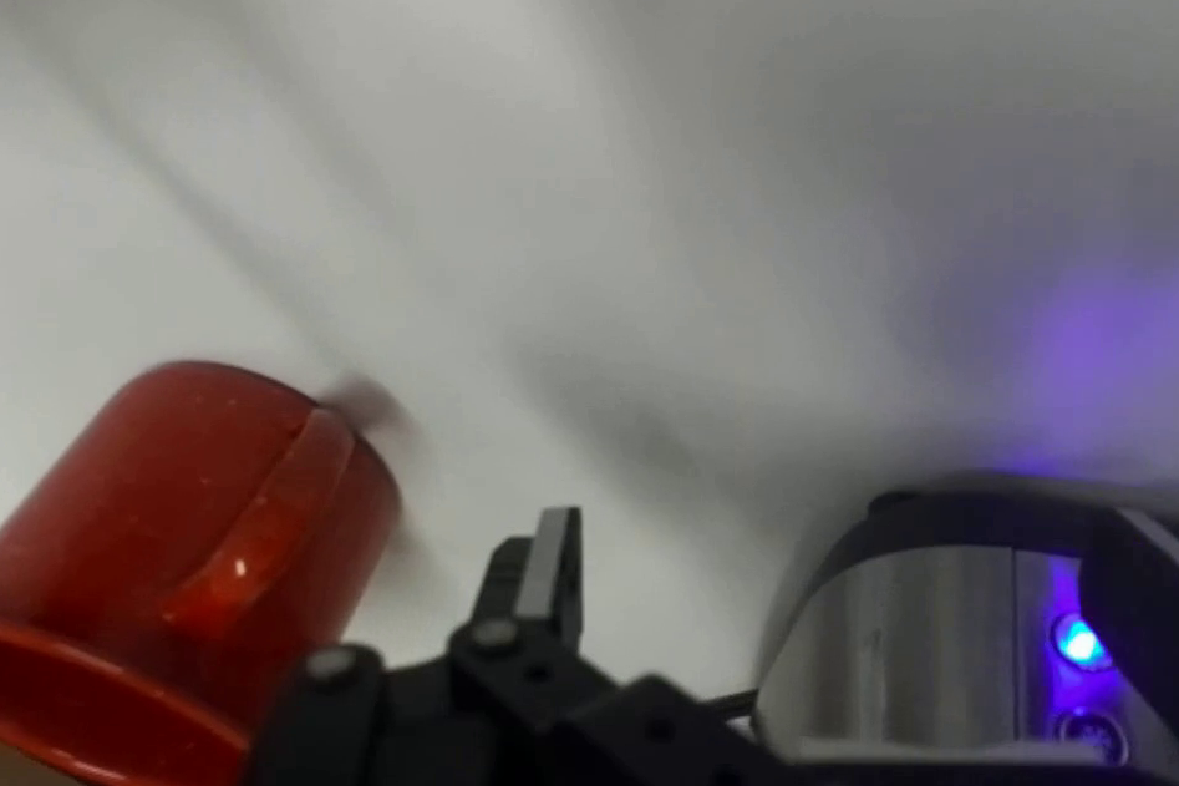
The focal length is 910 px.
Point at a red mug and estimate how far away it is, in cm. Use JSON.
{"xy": [156, 488], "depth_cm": 19.7}
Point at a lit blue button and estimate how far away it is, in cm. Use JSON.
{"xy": [1078, 640], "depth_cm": 14.9}
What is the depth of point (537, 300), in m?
0.185
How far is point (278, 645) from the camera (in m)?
0.196
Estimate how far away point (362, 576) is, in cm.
23.3
